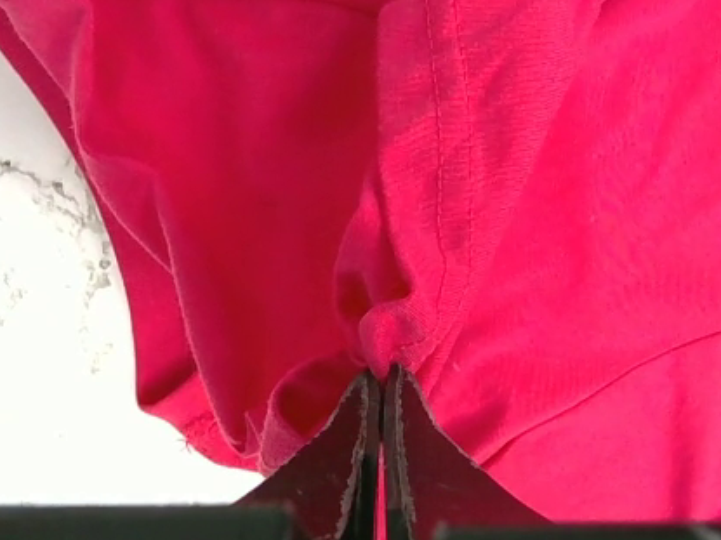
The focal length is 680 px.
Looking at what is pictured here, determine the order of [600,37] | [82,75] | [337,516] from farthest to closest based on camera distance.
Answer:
[600,37] → [82,75] → [337,516]

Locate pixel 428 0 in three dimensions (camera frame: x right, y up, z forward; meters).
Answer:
(0.017, 0.069, 0.176)

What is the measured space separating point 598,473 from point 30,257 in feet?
0.762

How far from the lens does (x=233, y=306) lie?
0.208 meters

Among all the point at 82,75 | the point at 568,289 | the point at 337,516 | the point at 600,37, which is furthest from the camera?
the point at 568,289

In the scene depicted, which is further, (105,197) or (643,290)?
(643,290)

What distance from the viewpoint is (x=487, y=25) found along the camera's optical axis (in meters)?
0.174

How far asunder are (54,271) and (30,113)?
0.167ft

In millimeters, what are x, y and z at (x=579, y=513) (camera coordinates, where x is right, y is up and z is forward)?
(93, -104, 281)

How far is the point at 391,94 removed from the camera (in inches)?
6.89

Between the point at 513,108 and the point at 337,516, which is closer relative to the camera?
the point at 337,516

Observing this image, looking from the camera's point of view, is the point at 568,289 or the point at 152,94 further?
the point at 568,289

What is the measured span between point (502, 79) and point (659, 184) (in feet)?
0.339

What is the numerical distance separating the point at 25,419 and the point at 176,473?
0.056 m

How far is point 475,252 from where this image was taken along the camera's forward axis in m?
0.162

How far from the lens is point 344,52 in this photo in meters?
0.210

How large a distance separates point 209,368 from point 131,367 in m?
0.052

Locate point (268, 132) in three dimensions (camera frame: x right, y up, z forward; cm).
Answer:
(-2.8, 4.2, 21.3)

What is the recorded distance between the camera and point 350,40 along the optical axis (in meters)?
0.210

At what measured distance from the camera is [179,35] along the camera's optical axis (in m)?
0.207

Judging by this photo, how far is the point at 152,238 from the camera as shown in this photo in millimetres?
209

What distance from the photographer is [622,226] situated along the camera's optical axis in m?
0.247

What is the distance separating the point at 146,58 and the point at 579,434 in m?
0.209
